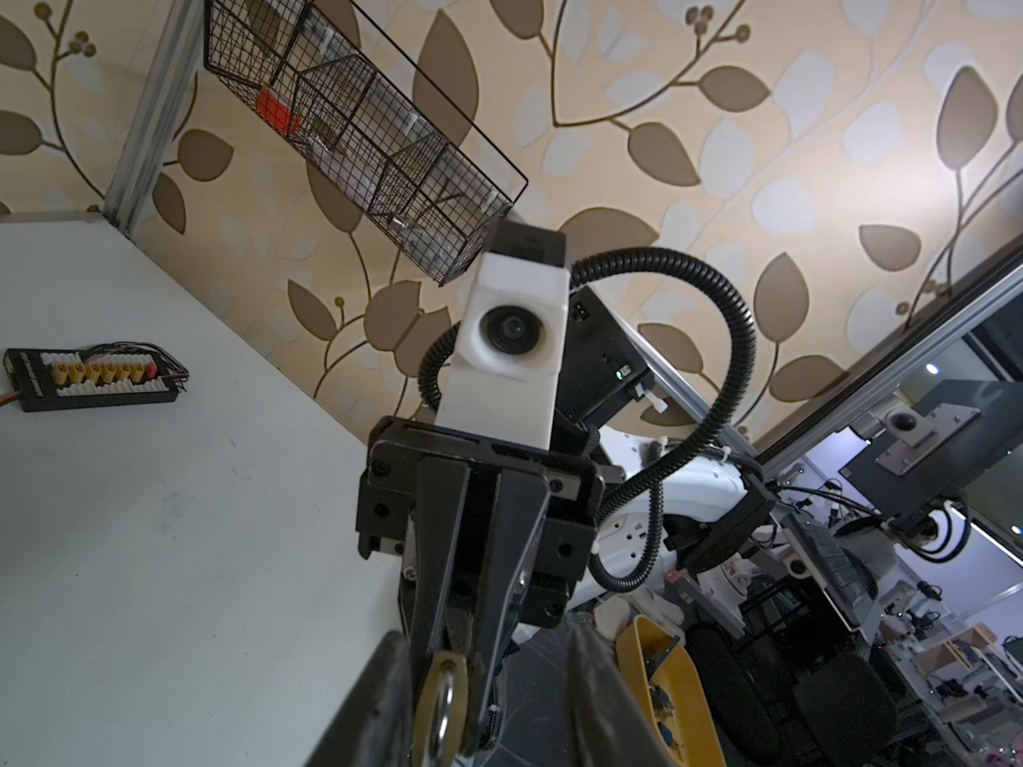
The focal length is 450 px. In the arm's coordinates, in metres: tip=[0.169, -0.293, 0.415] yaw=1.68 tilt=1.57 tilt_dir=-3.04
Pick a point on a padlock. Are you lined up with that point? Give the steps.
Padlock: pixel (441, 715)
Where the gripper would land if it went straight down: (425, 715)
Gap right in the picture: about 0.004 m
Gap up in the picture: about 0.002 m
Picture right, in the arm's axes = (cos(yaw), sin(yaw)) = (cos(1.68), sin(1.68)) = (-0.109, 0.994)
Picture up, in the arm's axes = (-sin(yaw), cos(yaw)) = (-0.994, -0.109)
Move = gap right * picture right + gap up * picture up = 0.004 * (-0.109, 0.994) + 0.002 * (-0.994, -0.109) = (-0.002, 0.004) m
New position = tip + move = (0.169, -0.293) + (-0.002, 0.004) = (0.167, -0.289) m
Length of the move = sqrt((-0.002)^2 + 0.004^2) = 0.004 m
Lined up (within 0.02 m)? 0.004 < 0.02, so yes
